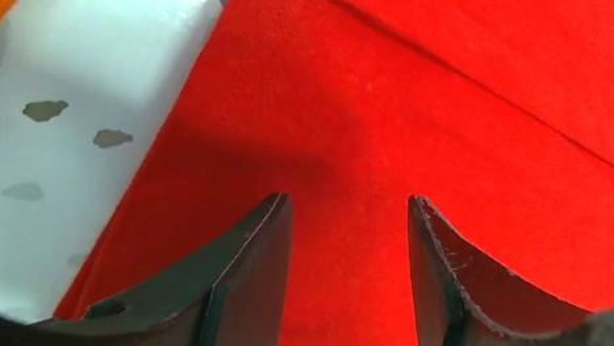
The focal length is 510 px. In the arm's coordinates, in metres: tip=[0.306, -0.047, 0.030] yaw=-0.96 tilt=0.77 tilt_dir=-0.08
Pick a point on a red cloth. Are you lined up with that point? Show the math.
Red cloth: at (480, 20)
Spot straight below the gripper: (317, 181)
Gap right in the picture ≈ 0.065 m
Gap up in the picture ≈ 0.048 m
Picture right, in the arm's axes = (cos(yaw), sin(yaw)) = (cos(-0.96), sin(-0.96)) = (0.574, -0.819)
Picture up, in the arm's axes = (-sin(yaw), cos(yaw)) = (0.819, 0.574)
Move = gap right · picture right + gap up · picture up = 0.065 · (0.574, -0.819) + 0.048 · (0.819, 0.574) = (0.077, -0.026) m
New position = tip + move = (0.306, -0.047) + (0.077, -0.026) = (0.383, -0.073) m
Length of the move = √(0.077² + (-0.026)²) = 0.081 m
Lined up (within 0.02 m)? 0.081 ≥ 0.02, so no
